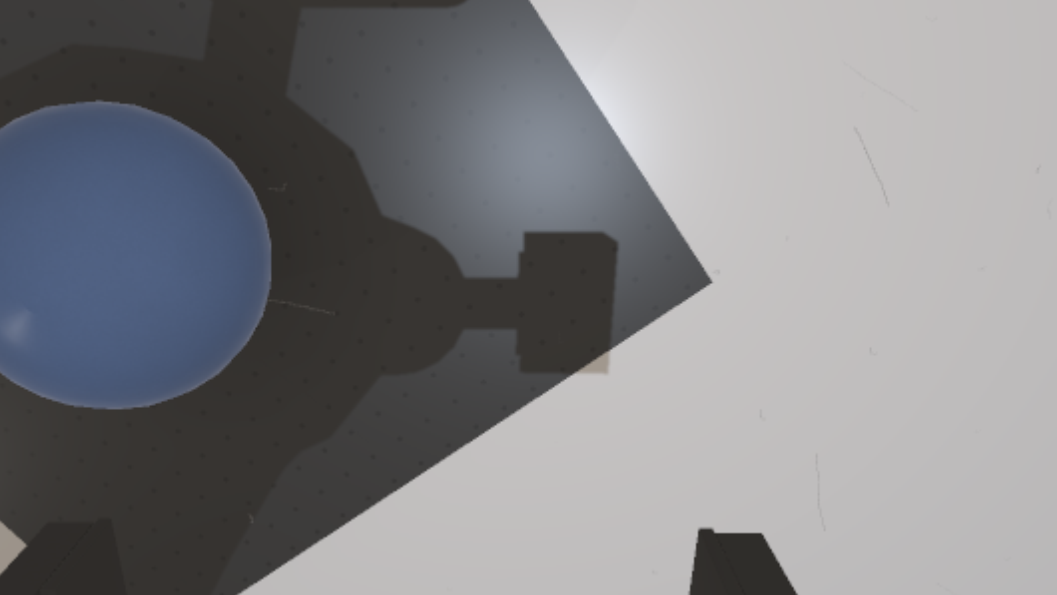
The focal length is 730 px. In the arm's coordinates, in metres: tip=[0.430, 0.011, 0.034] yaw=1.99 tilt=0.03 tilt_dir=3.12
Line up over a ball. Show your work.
Ball: pixel (102, 254)
Spot straight below the gripper: (438, 332)
Offset right in the image ≈ -0.058 m
Offset up in the image ≈ 0.037 m
Image right, in the arm's axes = (cos(yaw), sin(yaw)) = (cos(1.99), sin(1.99)) = (-0.407, 0.913)
Image up, in the arm's axes = (-sin(yaw), cos(yaw)) = (-0.913, -0.407)
Move = offset right × image right + offset up × image up = -0.058 × (-0.407, 0.913) + 0.037 × (-0.913, -0.407) = (-0.010, -0.068) m
Goal = tip + move = (0.430, 0.011) + (-0.010, -0.068) = (0.420, -0.057) m
Distance to move = √((-0.010)² + (-0.068)²) = 0.069 m
Lined up already (within 0.02 m)? 0.069 ≥ 0.02, so no
